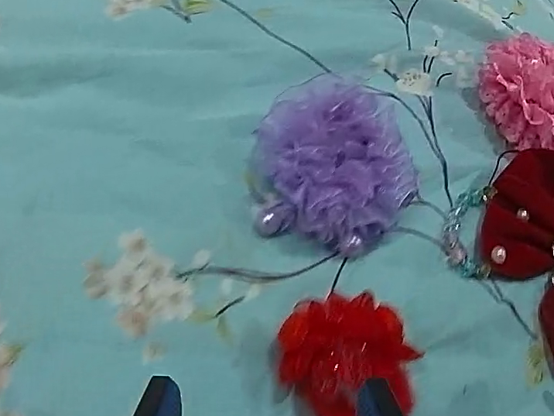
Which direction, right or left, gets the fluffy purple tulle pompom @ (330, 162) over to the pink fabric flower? right
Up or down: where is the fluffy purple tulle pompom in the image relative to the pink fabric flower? down
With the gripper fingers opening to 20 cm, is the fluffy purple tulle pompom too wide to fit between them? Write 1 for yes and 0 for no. 0
